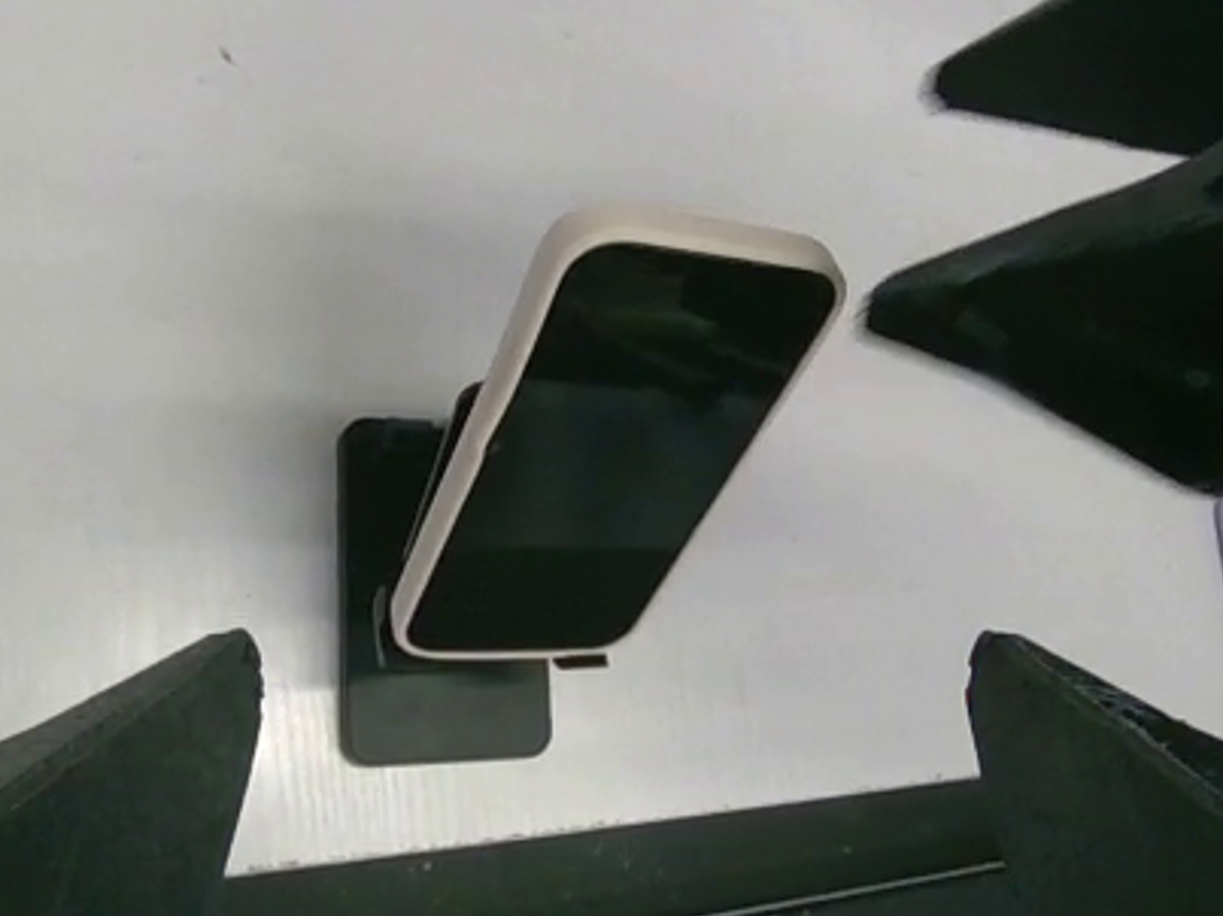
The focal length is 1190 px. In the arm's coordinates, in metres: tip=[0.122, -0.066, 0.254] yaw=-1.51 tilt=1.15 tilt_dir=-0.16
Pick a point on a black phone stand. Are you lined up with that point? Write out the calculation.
Black phone stand: at (414, 711)
Going straight down, the gripper lands at: (266, 730)
Gap right in the picture ~ 0.045 m
Gap up in the picture ~ 0.007 m
Picture right, in the arm's axes = (cos(yaw), sin(yaw)) = (cos(-1.51), sin(-1.51)) = (0.061, -0.998)
Picture up, in the arm's axes = (-sin(yaw), cos(yaw)) = (0.998, 0.061)
Move = gap right * picture right + gap up * picture up = 0.045 * (0.061, -0.998) + 0.007 * (0.998, 0.061) = (0.010, -0.044) m
Goal = tip + move = (0.122, -0.066) + (0.010, -0.044) = (0.132, -0.110) m
Distance to move = sqrt(0.010**2 + (-0.044)**2) = 0.045 m
Lined up (within 0.02 m)? 0.045 >= 0.02, so no
